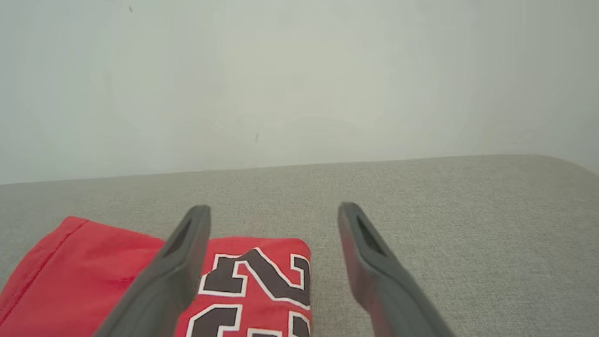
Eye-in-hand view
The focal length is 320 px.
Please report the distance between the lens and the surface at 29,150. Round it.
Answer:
~0.67 metres
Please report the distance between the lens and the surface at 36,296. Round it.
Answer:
~0.20 metres
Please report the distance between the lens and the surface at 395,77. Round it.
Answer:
~0.59 metres
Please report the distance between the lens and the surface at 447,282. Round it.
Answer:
~0.24 metres
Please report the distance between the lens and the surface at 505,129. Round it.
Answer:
~0.62 metres
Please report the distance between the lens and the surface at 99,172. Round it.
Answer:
~0.69 metres
